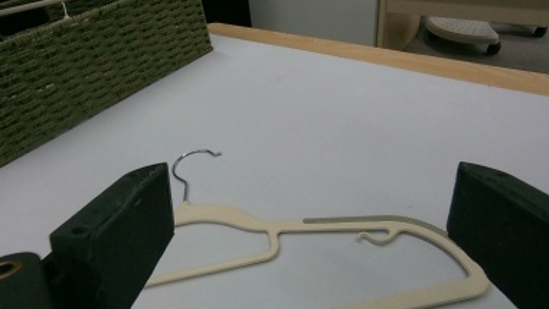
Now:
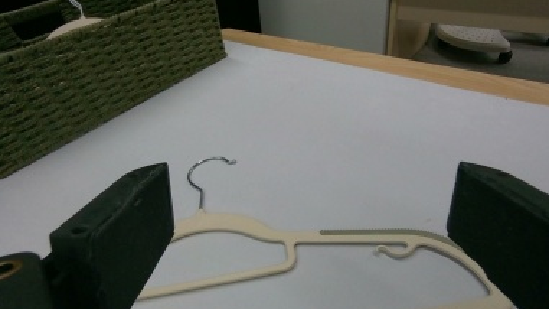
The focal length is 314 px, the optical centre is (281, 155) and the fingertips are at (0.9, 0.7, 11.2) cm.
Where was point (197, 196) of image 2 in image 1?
[182, 188]
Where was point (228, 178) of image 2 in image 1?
[213, 170]
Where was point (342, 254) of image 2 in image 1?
[325, 242]
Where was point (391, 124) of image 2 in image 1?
[377, 114]
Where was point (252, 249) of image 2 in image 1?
[236, 239]
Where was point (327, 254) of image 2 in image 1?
[310, 242]
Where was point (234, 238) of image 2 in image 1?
[217, 229]
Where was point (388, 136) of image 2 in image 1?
[374, 126]
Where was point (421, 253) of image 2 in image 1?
[403, 238]
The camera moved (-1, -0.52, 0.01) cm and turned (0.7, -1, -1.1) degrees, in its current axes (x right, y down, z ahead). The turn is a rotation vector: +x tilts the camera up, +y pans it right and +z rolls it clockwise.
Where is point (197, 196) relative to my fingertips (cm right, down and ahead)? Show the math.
Match in image 1: (182, 188)
Lens distortion: small
Corrected for the turn = (182, 188) rotated by (-0.7, 1, 1.1) degrees = (187, 190)
Disparity in x = 187 - 197 = -10 px
Pixels from centre = 187 - 281 = -94 px
Depth = (focal length * move right - pixels from centre * move ahead) / disparity = (314 * (-1) - (-94) * 0.01) / (-10) = (-314 - (-0.94)) / (-10) = -313.06 / (-10) = 31.3 cm
Right of the camera = (x - centre x) * depth / focal length = (197 - 281) * 31.3 / 314 = -8.4 cm
Down from the camera = (y - centre y) * depth / focal length = (196 - 155) * 31.3 / 314 = 4.1 cm
From the fingertips = (right, down, depth) - fingertips = (-8.4, 4.1, 31.3) - (0.9, 0.7, 11.2) = (-9.3, 3.4, 20.1) cm
Between the fingers? no
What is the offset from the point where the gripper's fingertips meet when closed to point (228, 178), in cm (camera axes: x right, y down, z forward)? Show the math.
Match in image 1: (213, 170)
Lens distortion: small
Corrected for the turn = (213, 170) rotated by (-0.7, 1, 1.1) degrees = (218, 173)
Disparity in x = 218 - 228 = -10 px
Pixels from centre = 218 - 281 = -63 px
Depth = (focal length * move right - pixels from centre * move ahead) / disparity = (314 * (-1) - (-63) * 0.01) / (-10) = (-314 - (-0.63)) / (-10) = -313.37 / (-10) = 31.3 cm
Right of the camera = (x - centre x) * depth / focal length = (228 - 281) * 31.3 / 314 = -5.3 cm
Down from the camera = (y - centre y) * depth / focal length = (178 - 155) * 31.3 / 314 = 2.3 cm
From the fingertips = (right, down, depth) - fingertips = (-5.3, 2.3, 31.3) - (0.9, 0.7, 11.2) = (-6.2, 1.6, 20.1) cm
Between the fingers? no
